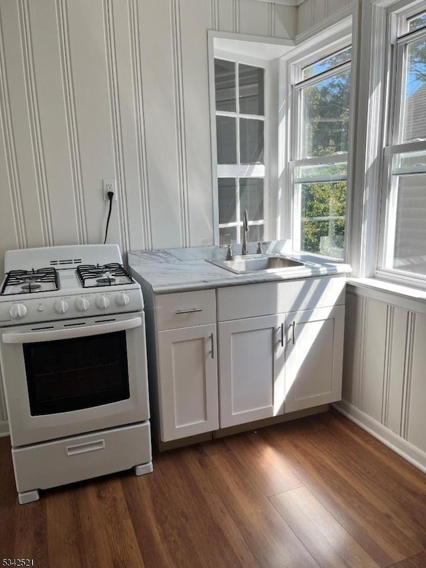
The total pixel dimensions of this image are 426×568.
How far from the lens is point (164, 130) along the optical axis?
2.49 m

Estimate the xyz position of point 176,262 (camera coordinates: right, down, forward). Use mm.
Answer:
(-224, -131, 2578)

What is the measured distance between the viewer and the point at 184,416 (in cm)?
212

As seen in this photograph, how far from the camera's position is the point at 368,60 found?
214 centimetres

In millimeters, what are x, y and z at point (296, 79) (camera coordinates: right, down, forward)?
(565, -1385, 2879)

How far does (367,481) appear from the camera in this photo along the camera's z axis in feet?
6.33

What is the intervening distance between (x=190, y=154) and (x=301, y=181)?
818mm

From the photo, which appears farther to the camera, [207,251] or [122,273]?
[207,251]

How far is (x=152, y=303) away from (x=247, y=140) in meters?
1.48

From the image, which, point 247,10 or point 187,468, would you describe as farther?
point 247,10

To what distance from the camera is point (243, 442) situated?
2.28 metres

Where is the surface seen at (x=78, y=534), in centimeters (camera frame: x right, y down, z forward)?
(-53, 99, 167)

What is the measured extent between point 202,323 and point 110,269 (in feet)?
1.88

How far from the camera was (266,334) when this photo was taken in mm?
2219

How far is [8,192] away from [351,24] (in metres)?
2.04

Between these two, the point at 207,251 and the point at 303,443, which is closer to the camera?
the point at 303,443

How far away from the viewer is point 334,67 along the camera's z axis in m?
2.51

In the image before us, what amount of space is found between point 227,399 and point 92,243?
1.16 meters

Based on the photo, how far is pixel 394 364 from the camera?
2.13 m

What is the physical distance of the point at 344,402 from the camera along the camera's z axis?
8.26 feet

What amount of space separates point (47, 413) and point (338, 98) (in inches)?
91.0
